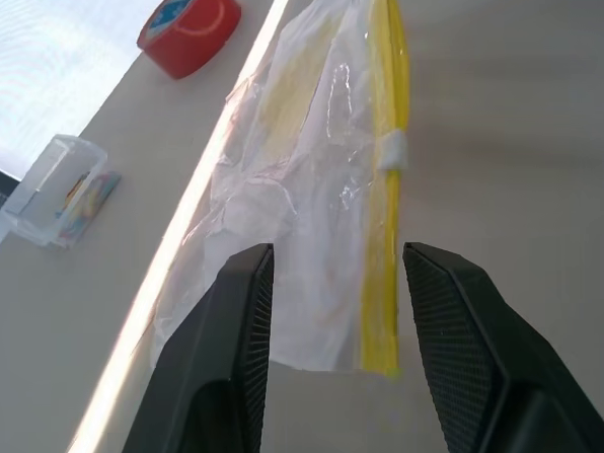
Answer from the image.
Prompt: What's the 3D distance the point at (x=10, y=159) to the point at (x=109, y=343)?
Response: 65.2 cm.

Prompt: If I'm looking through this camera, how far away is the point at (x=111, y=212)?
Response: 36.8 cm.

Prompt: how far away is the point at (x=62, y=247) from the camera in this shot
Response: 38.8 cm.

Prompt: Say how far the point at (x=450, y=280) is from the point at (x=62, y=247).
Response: 40.7 cm.

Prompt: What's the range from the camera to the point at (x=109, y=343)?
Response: 26.3 cm.

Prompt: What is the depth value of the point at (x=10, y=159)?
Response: 73.0 cm.

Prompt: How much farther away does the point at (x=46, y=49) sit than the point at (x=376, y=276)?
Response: 60.9 cm.

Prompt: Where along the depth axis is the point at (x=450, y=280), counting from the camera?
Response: 7.6 cm.

